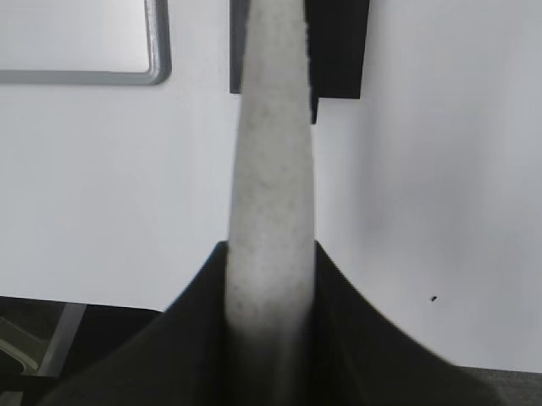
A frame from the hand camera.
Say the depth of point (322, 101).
25.1 centimetres, roughly.
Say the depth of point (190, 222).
28.4 centimetres, roughly.
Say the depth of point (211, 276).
10.0 centimetres, roughly.
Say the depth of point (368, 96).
24.8 centimetres, roughly.
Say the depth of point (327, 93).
24.6 centimetres, roughly.
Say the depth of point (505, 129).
24.9 centimetres, roughly.
